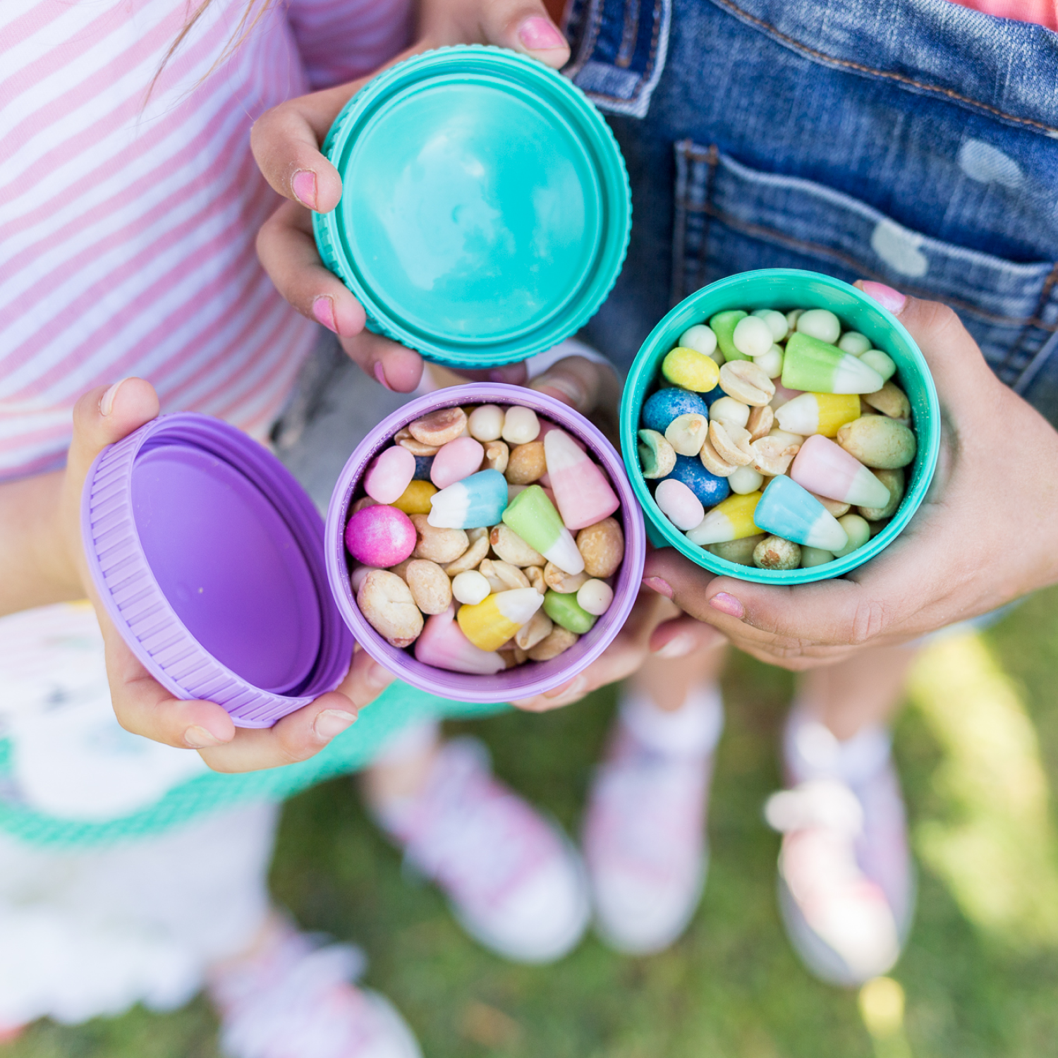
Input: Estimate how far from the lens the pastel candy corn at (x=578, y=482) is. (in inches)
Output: The pastel candy corn at (x=578, y=482) lies at roughly 14.0 in from the camera.
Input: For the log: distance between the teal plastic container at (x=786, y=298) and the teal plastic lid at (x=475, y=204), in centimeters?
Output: Straight-line distance, the teal plastic container at (x=786, y=298) to the teal plastic lid at (x=475, y=204): 9.4 cm.
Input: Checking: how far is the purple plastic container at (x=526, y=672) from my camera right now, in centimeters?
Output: From the lens, the purple plastic container at (x=526, y=672) is about 36.3 cm away.
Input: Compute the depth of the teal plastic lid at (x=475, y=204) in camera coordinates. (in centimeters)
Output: From the lens, the teal plastic lid at (x=475, y=204) is about 37.0 cm away.
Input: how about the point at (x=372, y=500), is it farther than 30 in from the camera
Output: no
